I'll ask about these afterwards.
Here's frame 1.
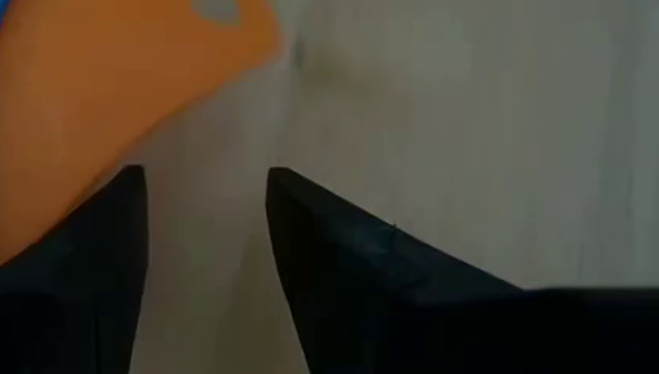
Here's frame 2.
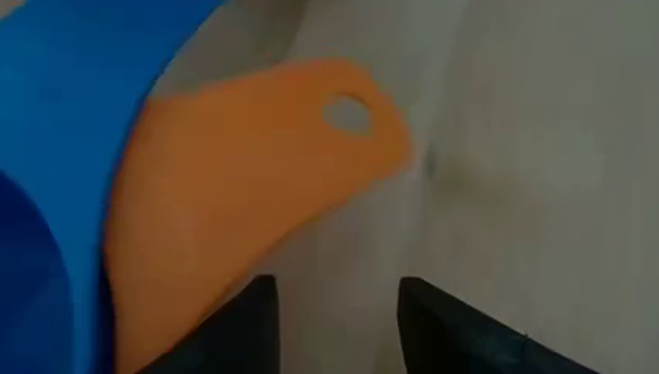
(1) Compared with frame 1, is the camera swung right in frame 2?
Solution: no
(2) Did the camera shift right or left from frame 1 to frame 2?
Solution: left
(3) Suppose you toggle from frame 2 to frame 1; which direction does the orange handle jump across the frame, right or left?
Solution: left
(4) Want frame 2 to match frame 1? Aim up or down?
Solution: down
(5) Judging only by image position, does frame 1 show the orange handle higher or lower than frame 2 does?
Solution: higher
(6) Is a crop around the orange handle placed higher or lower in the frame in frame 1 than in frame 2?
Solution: higher
